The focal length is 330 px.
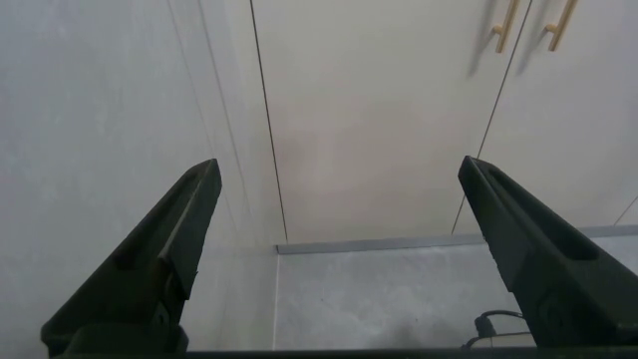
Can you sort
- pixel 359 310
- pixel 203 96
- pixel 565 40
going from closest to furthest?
pixel 203 96
pixel 565 40
pixel 359 310

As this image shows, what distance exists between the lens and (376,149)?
610 millimetres

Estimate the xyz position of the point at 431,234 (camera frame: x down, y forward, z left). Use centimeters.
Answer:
(13.0, 80.4, -27.8)

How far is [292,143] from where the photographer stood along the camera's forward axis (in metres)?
0.59

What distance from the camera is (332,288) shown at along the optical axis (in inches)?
31.69

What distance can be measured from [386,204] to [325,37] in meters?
0.39

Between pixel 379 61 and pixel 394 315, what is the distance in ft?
1.86

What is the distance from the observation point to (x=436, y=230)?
79.6 cm

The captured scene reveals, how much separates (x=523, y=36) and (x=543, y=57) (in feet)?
0.18

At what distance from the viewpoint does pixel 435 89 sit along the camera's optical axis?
53.4cm

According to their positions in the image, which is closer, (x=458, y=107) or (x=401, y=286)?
(x=458, y=107)

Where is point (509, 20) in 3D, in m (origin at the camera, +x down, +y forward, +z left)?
(-0.232, 0.461, -0.273)

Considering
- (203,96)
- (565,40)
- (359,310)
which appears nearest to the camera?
(203,96)

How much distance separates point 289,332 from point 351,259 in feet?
0.79

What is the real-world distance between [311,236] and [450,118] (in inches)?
15.97

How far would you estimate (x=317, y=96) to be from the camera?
0.53m

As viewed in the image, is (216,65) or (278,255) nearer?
(216,65)

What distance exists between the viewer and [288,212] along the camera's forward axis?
717mm

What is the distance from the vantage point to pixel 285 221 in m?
0.74

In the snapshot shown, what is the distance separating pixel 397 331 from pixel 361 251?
21.6 cm

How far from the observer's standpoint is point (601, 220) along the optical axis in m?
0.77

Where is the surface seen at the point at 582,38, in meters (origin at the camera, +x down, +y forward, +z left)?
(-0.221, 0.492, -0.404)

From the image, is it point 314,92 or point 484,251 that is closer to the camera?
point 314,92
